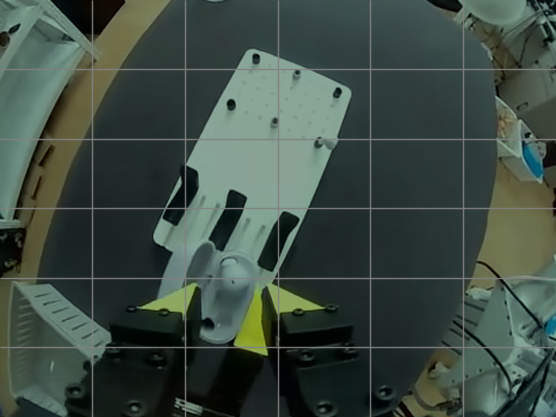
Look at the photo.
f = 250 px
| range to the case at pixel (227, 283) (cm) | 11.3 |
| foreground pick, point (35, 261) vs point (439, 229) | point (439, 229) |
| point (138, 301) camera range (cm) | 29.1 |
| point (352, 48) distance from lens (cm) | 32.9 |
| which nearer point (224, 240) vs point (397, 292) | point (224, 240) |
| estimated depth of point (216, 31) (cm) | 31.3 |
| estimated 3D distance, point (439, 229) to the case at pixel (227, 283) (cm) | 34.7 |
